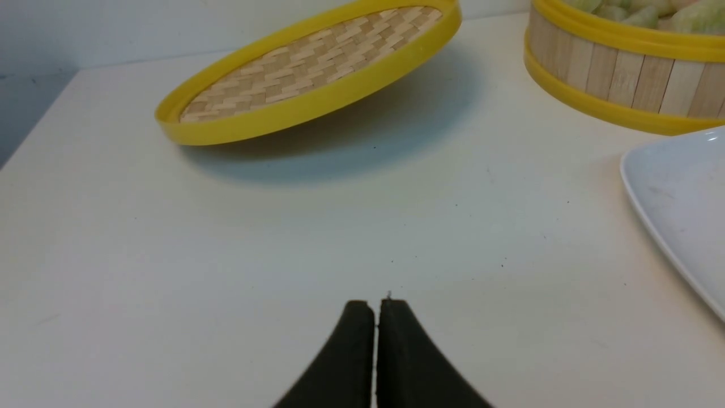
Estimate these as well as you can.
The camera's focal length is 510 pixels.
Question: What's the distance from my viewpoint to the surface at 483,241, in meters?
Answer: 0.31 m

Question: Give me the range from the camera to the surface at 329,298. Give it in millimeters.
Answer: 294 mm

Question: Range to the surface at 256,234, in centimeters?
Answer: 34 cm

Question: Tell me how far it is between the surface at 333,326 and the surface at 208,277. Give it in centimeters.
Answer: 9 cm

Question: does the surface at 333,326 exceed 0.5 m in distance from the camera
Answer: nope

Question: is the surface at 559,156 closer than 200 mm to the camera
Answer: nope

